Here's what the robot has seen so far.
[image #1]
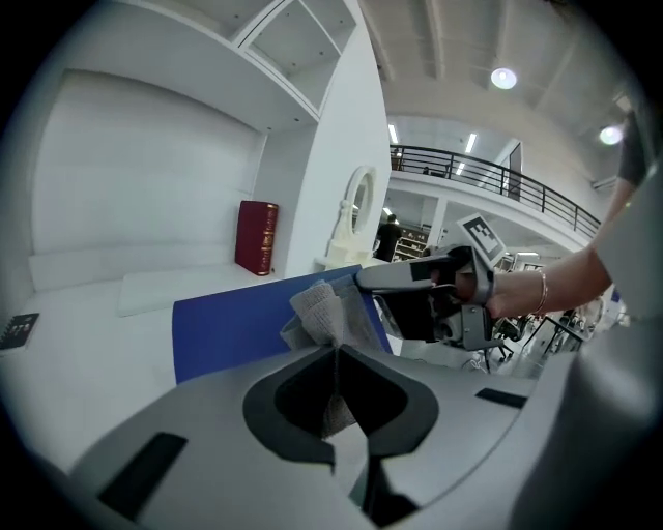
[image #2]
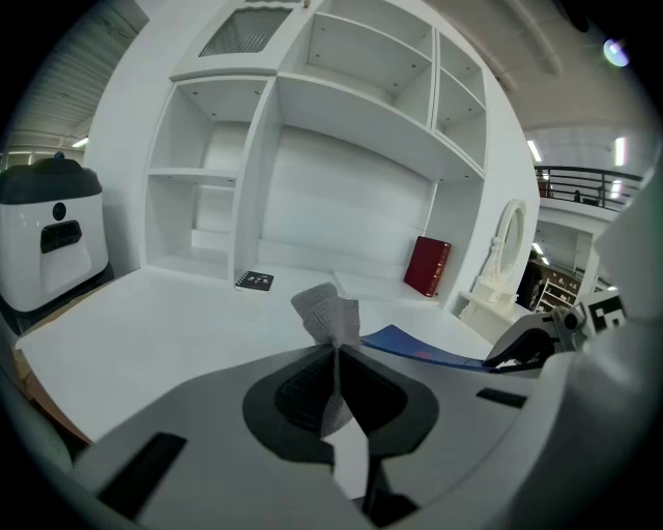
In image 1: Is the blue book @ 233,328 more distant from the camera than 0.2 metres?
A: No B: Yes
A
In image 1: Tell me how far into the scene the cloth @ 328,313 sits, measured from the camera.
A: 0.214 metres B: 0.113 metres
B
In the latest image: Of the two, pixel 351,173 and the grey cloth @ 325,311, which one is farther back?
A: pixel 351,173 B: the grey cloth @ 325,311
A
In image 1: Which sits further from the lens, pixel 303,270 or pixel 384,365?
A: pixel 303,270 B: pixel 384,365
A
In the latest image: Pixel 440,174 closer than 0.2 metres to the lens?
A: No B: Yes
A
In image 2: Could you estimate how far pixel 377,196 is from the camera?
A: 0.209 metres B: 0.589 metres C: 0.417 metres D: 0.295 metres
B
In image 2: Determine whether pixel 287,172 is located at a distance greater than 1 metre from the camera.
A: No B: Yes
A
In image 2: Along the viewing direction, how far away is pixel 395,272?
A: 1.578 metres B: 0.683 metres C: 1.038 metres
B
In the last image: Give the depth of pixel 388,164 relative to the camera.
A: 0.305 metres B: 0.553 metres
B
